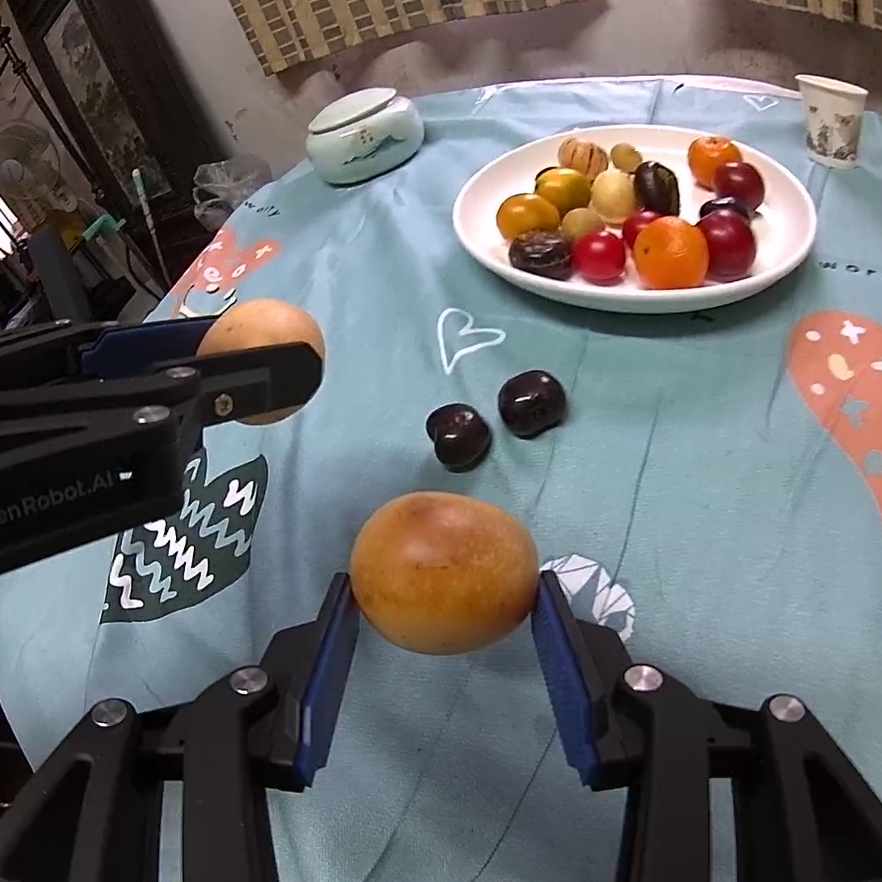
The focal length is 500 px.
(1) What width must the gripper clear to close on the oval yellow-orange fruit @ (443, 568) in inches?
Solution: 1.7 in
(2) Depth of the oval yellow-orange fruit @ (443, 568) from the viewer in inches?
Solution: 3.9 in
